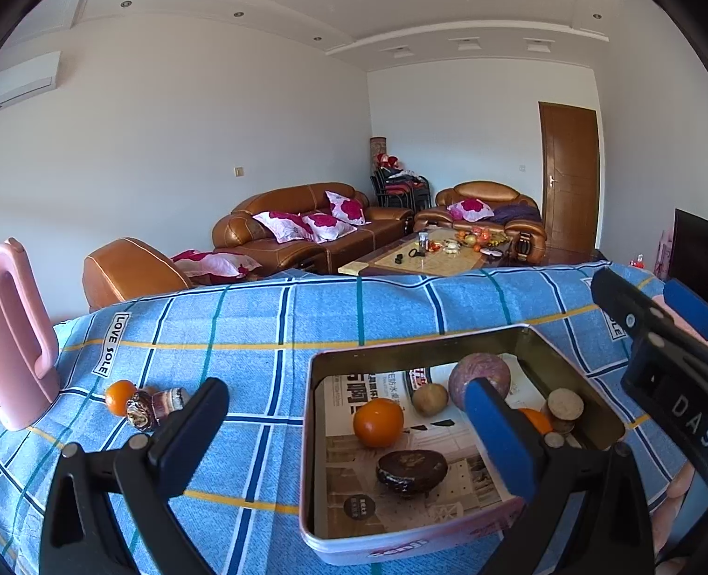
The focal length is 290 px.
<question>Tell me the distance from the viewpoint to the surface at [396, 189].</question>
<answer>375.2 cm</answer>
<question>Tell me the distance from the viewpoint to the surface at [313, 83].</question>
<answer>297.7 cm</answer>
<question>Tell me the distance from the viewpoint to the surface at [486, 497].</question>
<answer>13.0 cm</answer>
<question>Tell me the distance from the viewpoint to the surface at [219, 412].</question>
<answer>9.0 cm</answer>
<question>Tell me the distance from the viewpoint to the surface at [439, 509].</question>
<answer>13.0 cm</answer>
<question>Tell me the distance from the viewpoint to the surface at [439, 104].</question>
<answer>352.3 cm</answer>
